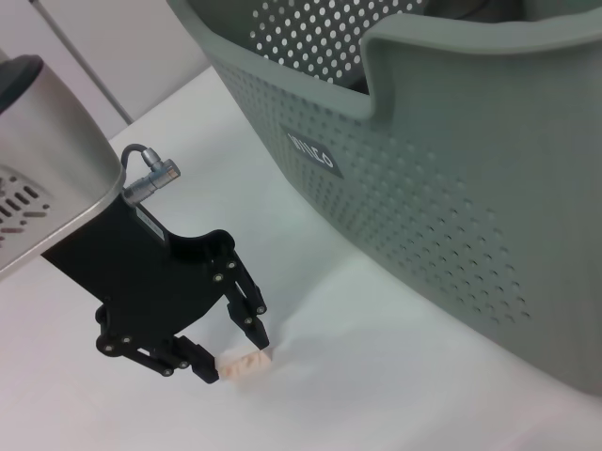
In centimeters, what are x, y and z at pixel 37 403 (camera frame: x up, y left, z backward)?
(-13.0, 19.9, -42.6)

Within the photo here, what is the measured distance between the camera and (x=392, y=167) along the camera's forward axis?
0.227 m

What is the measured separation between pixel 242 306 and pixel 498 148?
194mm

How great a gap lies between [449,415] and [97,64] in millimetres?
559

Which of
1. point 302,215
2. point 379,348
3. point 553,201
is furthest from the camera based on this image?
point 302,215

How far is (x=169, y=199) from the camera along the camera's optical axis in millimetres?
533

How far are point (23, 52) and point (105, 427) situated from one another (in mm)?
431

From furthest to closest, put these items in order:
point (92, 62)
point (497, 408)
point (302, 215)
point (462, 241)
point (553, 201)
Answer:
point (92, 62) > point (302, 215) > point (497, 408) > point (462, 241) > point (553, 201)

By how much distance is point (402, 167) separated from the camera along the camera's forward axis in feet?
0.722

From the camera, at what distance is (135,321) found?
27.6 cm

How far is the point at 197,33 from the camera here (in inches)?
12.78

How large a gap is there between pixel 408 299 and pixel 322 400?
77 mm

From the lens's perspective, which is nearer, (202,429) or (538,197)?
(538,197)

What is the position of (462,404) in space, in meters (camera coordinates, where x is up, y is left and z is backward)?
(-0.086, -0.076, -0.281)

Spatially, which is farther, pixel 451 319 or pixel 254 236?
pixel 254 236

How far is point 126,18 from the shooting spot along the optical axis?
0.647 metres

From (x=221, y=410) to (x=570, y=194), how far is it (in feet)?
0.832

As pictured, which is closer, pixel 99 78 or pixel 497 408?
pixel 497 408

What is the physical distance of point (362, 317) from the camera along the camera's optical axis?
0.343m

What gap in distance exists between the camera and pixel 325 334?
0.347 m

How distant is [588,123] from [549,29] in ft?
0.087

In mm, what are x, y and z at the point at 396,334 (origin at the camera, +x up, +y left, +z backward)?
(-60, -51, -324)

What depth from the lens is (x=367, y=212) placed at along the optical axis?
29.5cm
